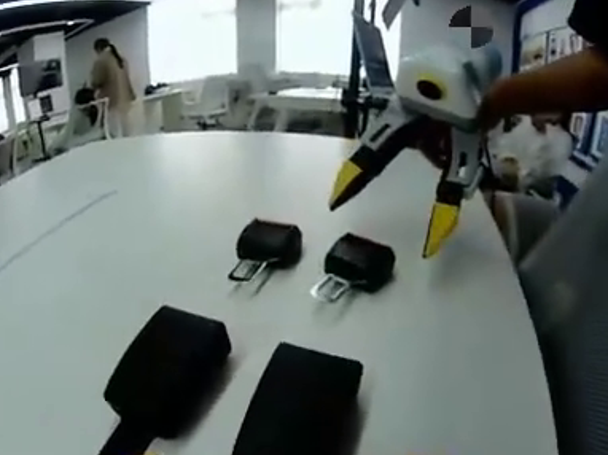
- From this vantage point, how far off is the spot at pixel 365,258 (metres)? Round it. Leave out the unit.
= 0.27
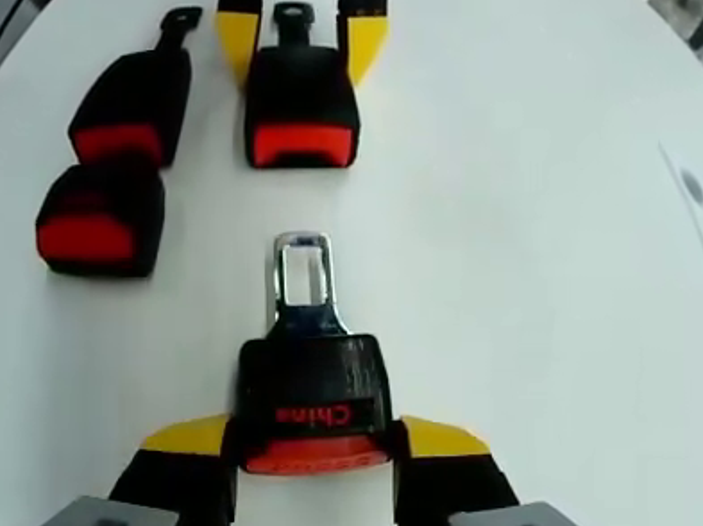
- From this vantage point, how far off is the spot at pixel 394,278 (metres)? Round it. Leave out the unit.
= 0.16
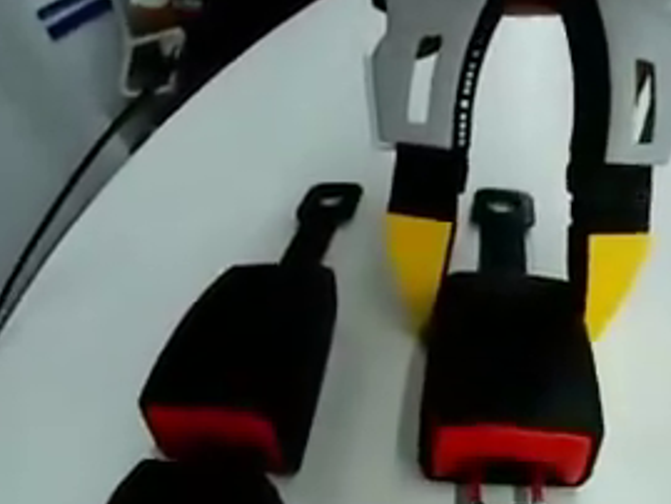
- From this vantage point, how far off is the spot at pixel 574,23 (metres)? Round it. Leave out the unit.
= 0.15
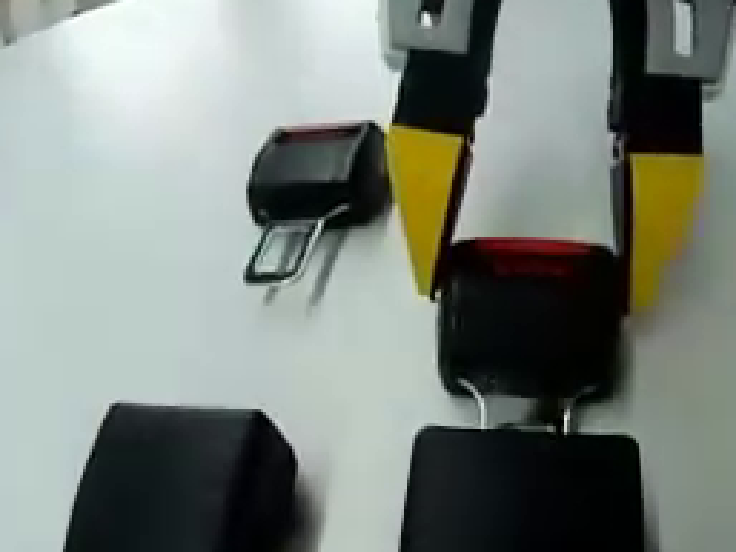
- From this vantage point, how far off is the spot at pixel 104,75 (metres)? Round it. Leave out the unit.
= 0.45
